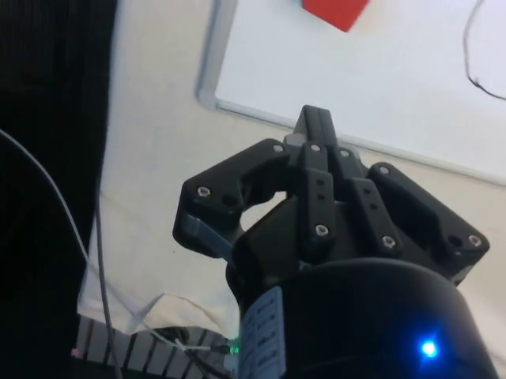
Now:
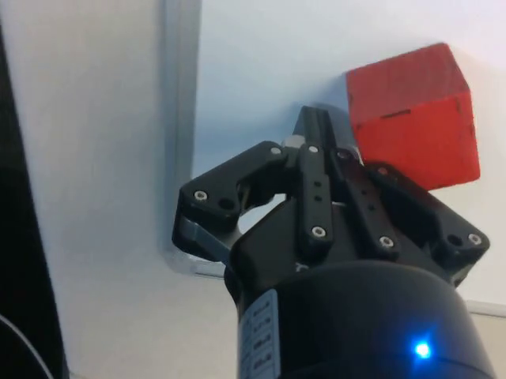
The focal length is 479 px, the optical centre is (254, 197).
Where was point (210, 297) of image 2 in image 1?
[222, 136]
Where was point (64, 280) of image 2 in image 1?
[120, 112]
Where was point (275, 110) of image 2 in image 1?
out of view
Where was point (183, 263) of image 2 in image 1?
[212, 101]
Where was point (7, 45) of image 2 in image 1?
out of view
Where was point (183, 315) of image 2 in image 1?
[200, 151]
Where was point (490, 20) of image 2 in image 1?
out of view
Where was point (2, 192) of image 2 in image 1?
out of view
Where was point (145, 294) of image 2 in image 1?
[177, 129]
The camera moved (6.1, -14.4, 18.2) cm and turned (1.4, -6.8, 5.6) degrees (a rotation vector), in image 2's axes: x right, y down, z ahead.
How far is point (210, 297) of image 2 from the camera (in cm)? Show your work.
Match in image 1: (222, 136)
Lens distortion: small
With the camera's turn undone = (222, 136) rotated by (-1.4, 6.8, -5.6) degrees = (274, 149)
Disparity in y = 149 - 297 = -148 px
Pixels from centre = 149 - 197 = -48 px
Depth = (focal length * move down - pixels from centre * move ahead) / disparity = (479 * (-14.4) - (-48) * 18.2) / (-148) = (-6897.6 - (-873.6)) / (-148) = -6024 / (-148) = 40.7 cm
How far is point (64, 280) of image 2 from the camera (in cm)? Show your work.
Match in image 1: (120, 112)
Lens distortion: small
With the camera's turn undone = (120, 112) rotated by (-1.4, 6.8, -5.6) degrees = (173, 136)
Disparity in y = 136 - 280 = -144 px
Pixels from centre = 136 - 197 = -61 px
Depth = (focal length * move down - pixels from centre * move ahead) / disparity = (479 * (-14.4) - (-61) * 18.2) / (-144) = (-6897.6 - (-1110.2)) / (-144) = -5787.4 / (-144) = 40.2 cm
